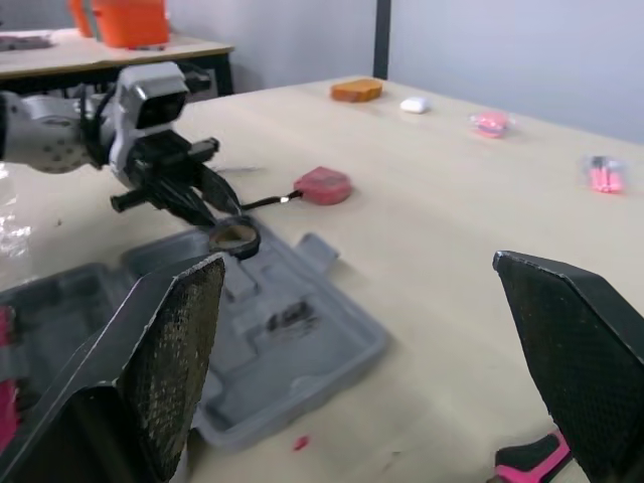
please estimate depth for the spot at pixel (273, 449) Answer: 0.208 m
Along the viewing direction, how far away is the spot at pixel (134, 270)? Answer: 0.312 m
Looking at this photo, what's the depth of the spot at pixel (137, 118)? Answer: 0.310 m
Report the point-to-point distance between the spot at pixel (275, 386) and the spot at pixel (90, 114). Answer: 0.288 m
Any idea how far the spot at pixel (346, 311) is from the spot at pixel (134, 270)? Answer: 0.172 m
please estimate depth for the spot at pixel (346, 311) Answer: 0.272 m
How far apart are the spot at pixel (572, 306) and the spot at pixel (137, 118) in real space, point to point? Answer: 0.324 m
